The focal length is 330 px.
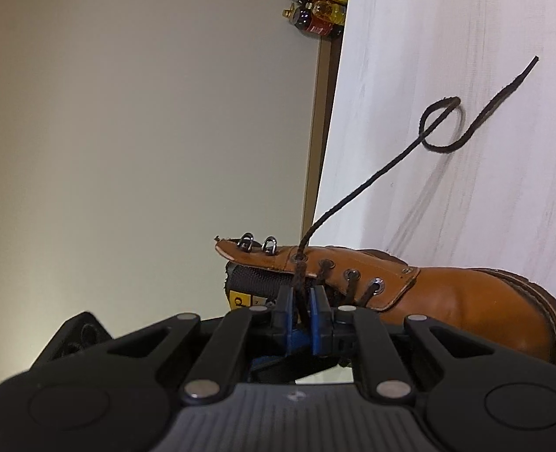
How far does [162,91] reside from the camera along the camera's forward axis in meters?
1.548

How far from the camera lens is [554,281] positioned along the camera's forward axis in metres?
0.157

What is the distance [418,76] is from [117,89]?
1633 mm

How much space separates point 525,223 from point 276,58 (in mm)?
1793

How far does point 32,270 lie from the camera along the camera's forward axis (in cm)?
150.8

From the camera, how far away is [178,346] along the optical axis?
0.073m

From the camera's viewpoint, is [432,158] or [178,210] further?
[178,210]

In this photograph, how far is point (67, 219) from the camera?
1529 millimetres

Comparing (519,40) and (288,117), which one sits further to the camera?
(288,117)

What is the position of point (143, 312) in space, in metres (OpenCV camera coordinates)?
(-0.809, 0.518, 1.807)

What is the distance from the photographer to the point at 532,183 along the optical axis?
17.6 cm

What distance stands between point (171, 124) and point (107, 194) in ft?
1.660

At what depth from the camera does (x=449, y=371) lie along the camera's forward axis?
56 mm

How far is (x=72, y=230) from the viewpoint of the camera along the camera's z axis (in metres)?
1.553

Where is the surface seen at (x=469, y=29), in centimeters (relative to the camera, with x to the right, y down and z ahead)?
(16.2, -17.1, 21.0)

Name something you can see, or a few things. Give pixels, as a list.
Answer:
- tan boot [462,293]

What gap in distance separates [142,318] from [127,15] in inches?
68.29

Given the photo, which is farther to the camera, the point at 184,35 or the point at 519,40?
the point at 184,35
